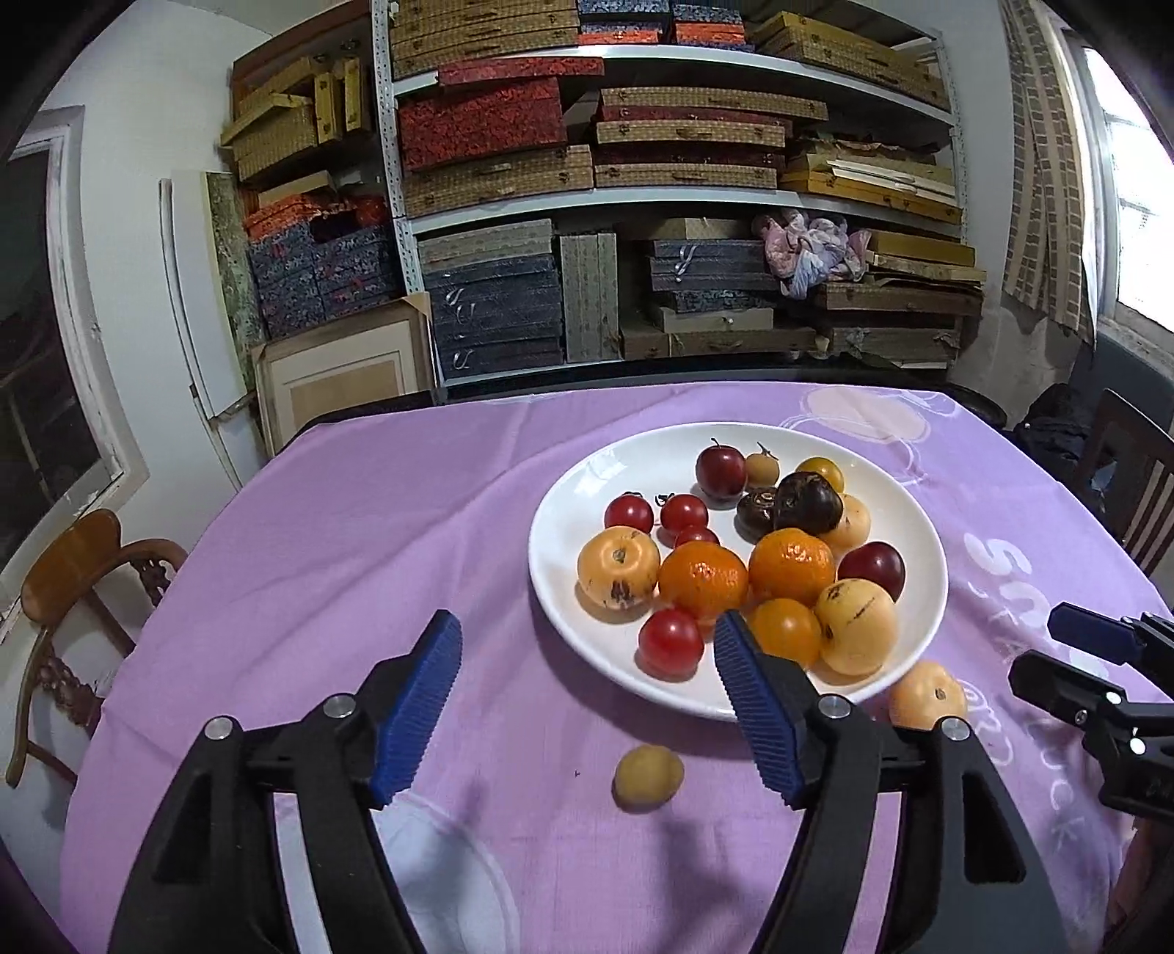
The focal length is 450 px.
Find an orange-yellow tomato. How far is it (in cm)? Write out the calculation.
Position in the image: (621, 558)
Opposite edges: (609, 608), (626, 527)
Size in pixels = sqrt((626 - 609)^2 + (608 - 527)^2) = 83 px
Actual size ≈ 4.4 cm
Depth = focal length * actual size / size in pixels = 450 * 4.4 / 83 = 23.9 cm
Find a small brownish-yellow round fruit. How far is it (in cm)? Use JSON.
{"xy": [858, 614], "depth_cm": 16.8}
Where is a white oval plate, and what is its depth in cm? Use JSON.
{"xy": [654, 461], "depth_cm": 34.5}
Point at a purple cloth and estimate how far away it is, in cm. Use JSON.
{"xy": [376, 521], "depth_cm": 35.9}
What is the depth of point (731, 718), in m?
0.157
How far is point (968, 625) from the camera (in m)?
0.197
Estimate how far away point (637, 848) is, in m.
0.144
